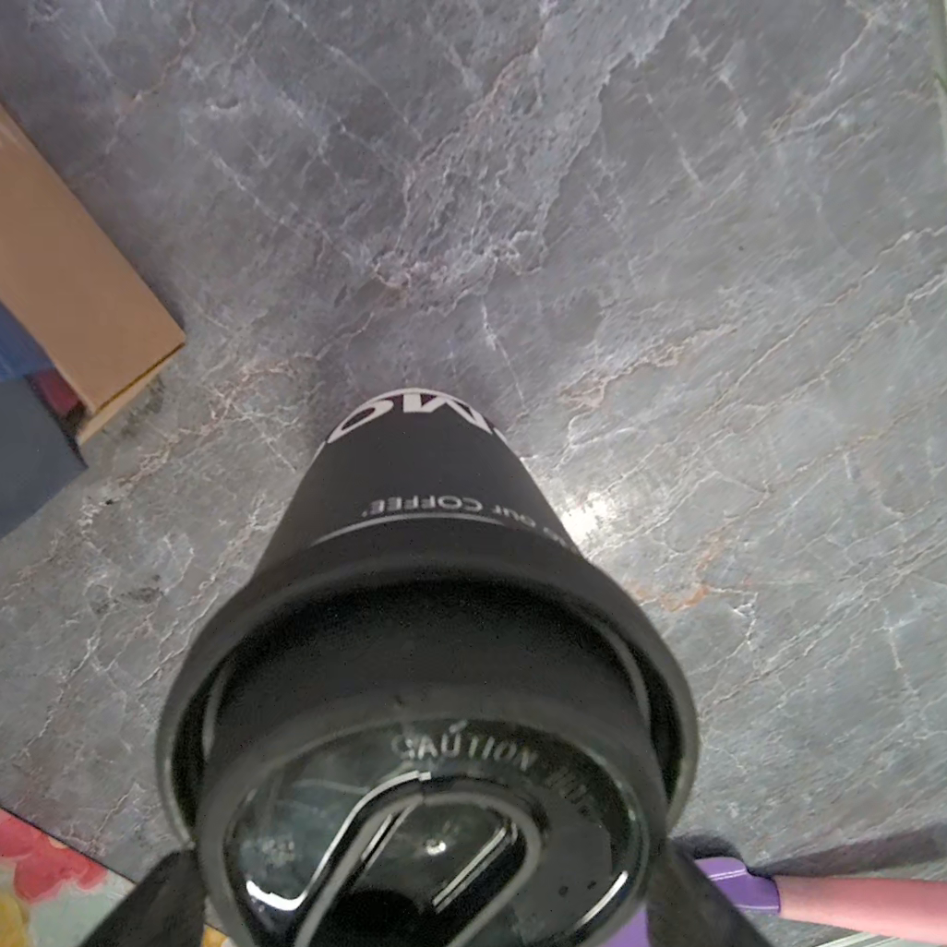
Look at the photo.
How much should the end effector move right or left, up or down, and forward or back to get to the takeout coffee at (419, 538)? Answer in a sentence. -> Your fingertips get to the takeout coffee if you move the hand 0.001 m to the right, 0.049 m up and 0.014 m forward.
